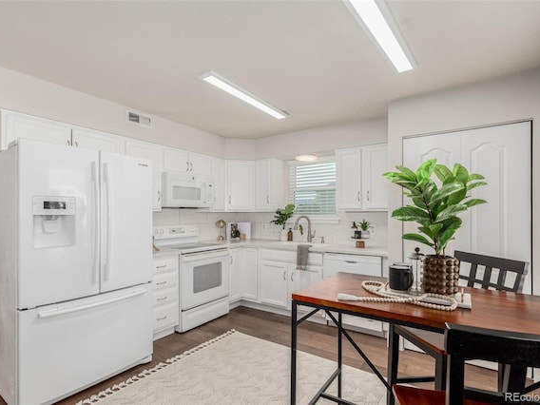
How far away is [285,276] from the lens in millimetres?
3975

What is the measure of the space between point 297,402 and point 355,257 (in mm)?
1731

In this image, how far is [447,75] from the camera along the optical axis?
2.61 metres

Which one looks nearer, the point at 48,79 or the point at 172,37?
the point at 172,37

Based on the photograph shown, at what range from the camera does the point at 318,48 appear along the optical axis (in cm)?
217

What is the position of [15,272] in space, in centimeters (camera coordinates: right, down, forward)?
(-172, 47, 200)

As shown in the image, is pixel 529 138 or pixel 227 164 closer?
pixel 529 138

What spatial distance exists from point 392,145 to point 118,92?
280 cm

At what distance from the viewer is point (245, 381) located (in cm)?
243

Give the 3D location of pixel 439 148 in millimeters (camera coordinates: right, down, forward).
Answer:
(1622, -514, 2954)

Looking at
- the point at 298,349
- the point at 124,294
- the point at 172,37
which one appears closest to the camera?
the point at 172,37

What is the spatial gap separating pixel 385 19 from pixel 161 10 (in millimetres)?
1269

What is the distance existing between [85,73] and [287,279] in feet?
10.1

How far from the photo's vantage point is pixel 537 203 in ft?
8.22

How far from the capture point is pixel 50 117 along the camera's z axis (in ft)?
8.72

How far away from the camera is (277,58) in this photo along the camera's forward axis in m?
2.29

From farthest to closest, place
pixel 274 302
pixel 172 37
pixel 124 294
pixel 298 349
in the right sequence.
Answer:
pixel 274 302 > pixel 298 349 > pixel 124 294 > pixel 172 37

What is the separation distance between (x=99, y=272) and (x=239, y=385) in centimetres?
141

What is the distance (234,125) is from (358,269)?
2.39m

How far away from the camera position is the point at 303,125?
4.19 meters

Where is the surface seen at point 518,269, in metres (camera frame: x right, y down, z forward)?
(1.43, 0.39, 1.78)

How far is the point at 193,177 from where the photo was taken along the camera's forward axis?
3998 millimetres

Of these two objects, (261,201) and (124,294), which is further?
(261,201)
